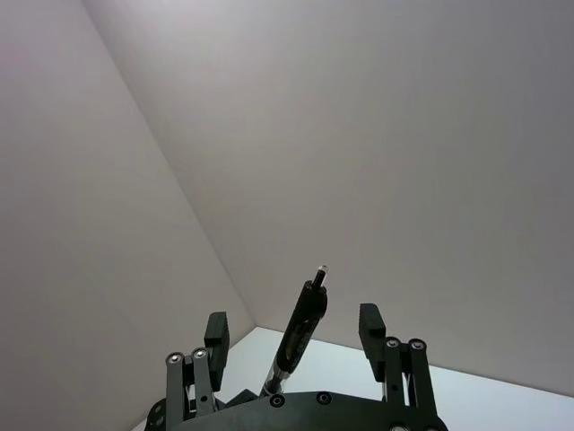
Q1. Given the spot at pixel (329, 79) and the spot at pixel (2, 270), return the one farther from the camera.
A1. spot at pixel (2, 270)

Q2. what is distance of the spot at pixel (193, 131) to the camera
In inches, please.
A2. 32.0

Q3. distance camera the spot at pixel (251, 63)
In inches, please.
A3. 23.8

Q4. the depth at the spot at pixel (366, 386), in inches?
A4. 25.7

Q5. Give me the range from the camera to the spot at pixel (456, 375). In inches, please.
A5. 23.1

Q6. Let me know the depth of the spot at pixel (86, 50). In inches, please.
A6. 31.3

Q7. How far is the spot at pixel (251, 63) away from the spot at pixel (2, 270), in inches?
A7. 24.2

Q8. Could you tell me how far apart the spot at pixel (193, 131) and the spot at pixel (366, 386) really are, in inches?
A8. 25.6

